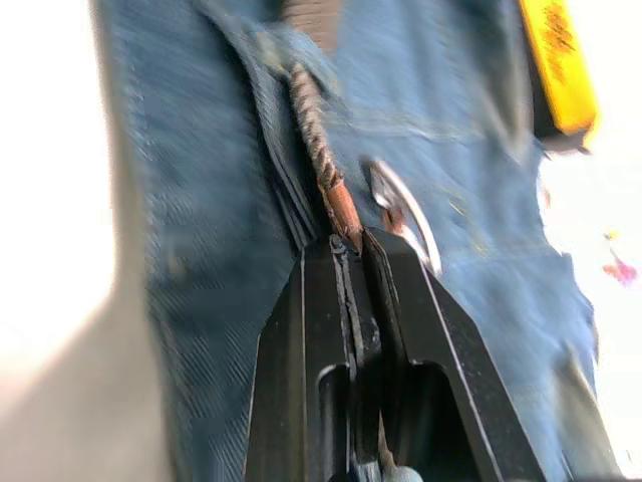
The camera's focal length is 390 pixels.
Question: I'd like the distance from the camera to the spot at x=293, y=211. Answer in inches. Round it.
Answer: I'd estimate 4 in.

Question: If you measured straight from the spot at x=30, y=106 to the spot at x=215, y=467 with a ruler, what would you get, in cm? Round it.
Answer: Close to 9 cm.

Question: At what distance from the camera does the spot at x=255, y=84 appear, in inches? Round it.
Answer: 5 in, roughly.

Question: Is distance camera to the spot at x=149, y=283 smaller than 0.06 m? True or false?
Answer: false

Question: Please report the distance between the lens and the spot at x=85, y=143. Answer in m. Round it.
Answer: 0.10 m from the camera.

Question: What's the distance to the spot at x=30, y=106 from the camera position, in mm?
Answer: It's about 90 mm away.

